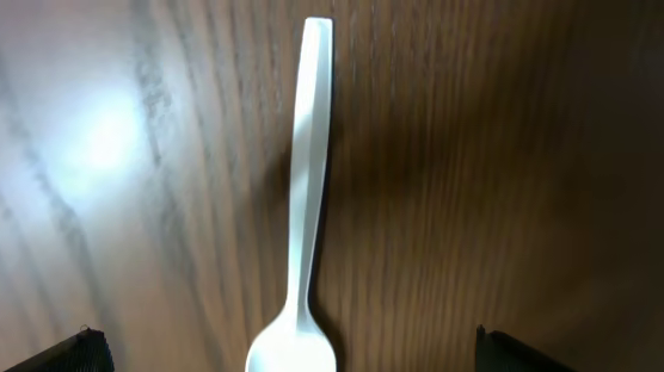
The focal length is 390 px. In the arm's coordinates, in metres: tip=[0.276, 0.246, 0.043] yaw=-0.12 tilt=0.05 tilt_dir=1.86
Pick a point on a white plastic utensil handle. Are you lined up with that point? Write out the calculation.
White plastic utensil handle: pixel (315, 61)
Going straight down, the gripper lands at: (288, 247)
Error right in the picture ≈ 0.007 m
Error up in the picture ≈ 0.064 m
Picture right, in the arm's axes = (cos(yaw), sin(yaw)) = (cos(-0.12), sin(-0.12)) = (0.993, -0.120)
Picture up, in the arm's axes = (-sin(yaw), cos(yaw)) = (0.120, 0.993)
Move = error right * picture right + error up * picture up = 0.007 * (0.993, -0.120) + 0.064 * (0.120, 0.993) = (0.015, 0.063) m
New position = tip + move = (0.276, 0.246) + (0.015, 0.063) = (0.291, 0.309) m
Length of the move = sqrt(0.015^2 + 0.063^2) = 0.065 m
Lined up (within 0.02 m)? 0.065 >= 0.02, so no
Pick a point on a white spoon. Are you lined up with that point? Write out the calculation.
White spoon: pixel (291, 357)
Going straight down, the gripper lands at: (288, 247)
Error right in the picture ≈ 0.002 m
Error up in the picture ≈ -0.051 m
Picture right, in the arm's axes = (cos(yaw), sin(yaw)) = (cos(-0.12), sin(-0.12)) = (0.993, -0.120)
Picture up, in the arm's axes = (-sin(yaw), cos(yaw)) = (0.120, 0.993)
Move = error right * picture right + error up * picture up = 0.002 * (0.993, -0.120) + (-0.051) * (0.120, 0.993) = (-0.004, -0.051) m
New position = tip + move = (0.276, 0.246) + (-0.004, -0.051) = (0.272, 0.195) m
Length of the move = sqrt((-0.004)^2 + (-0.051)^2) = 0.051 m
Lined up (within 0.02 m)? 0.051 >= 0.02, so no
